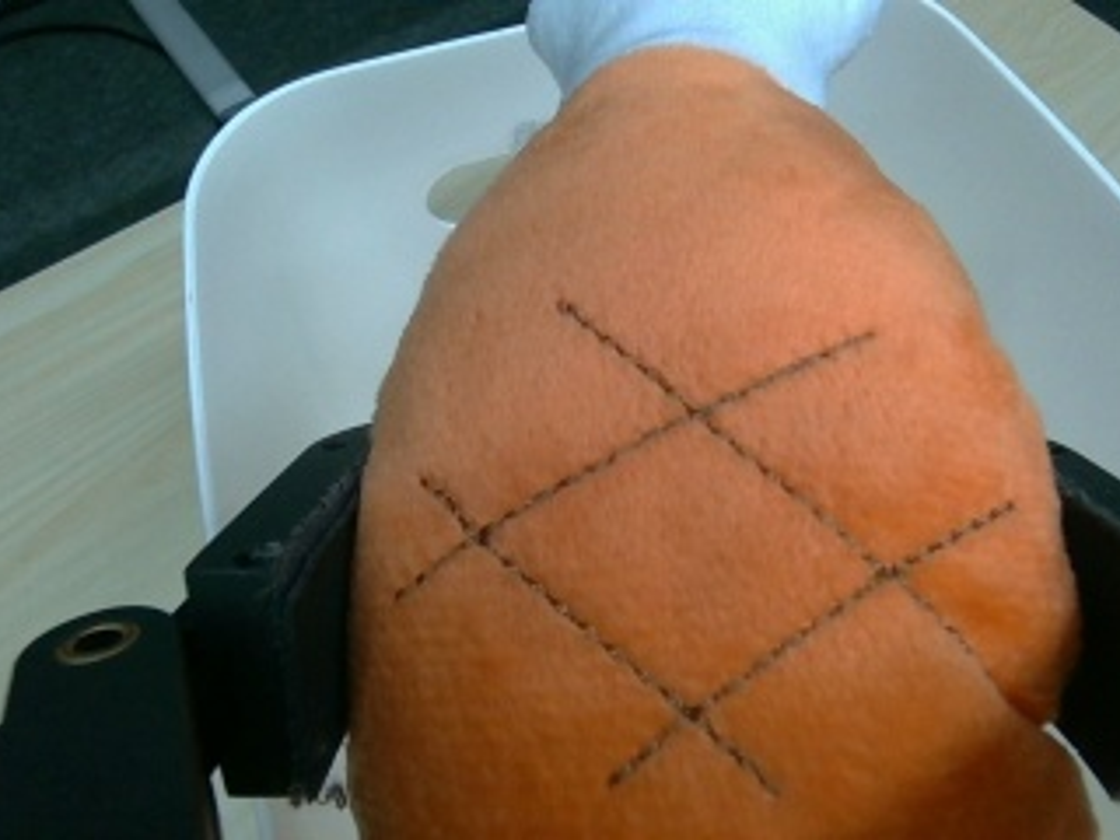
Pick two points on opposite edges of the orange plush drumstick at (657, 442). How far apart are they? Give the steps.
Physical span ≈ 6.2 cm
Edge pixels: (372, 442), (1041, 442)
Span in the image = 1041 − 372 = 669 px
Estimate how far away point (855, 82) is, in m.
0.221
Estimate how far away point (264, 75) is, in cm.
125.4
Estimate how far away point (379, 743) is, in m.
0.069
